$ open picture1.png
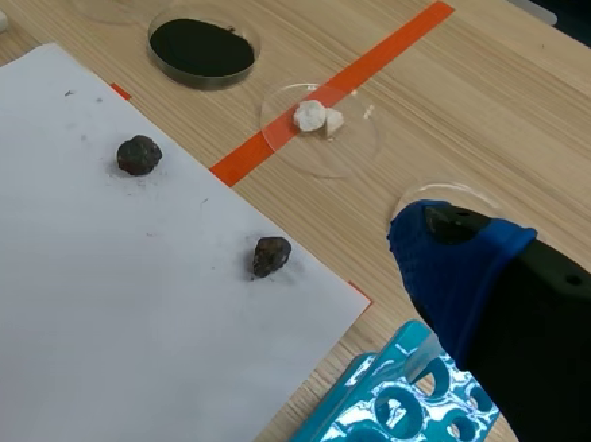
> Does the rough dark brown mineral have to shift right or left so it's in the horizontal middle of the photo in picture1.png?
right
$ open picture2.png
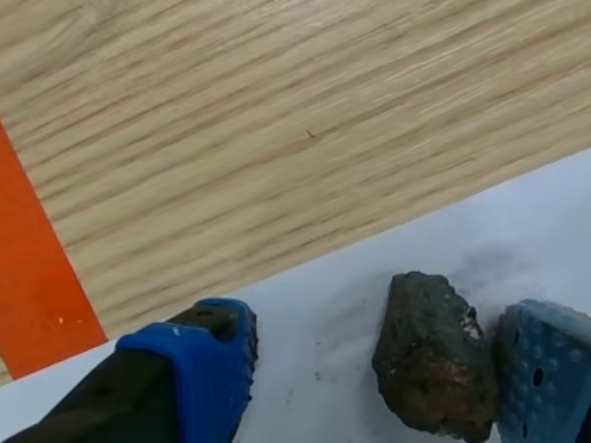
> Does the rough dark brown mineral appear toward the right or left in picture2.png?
right
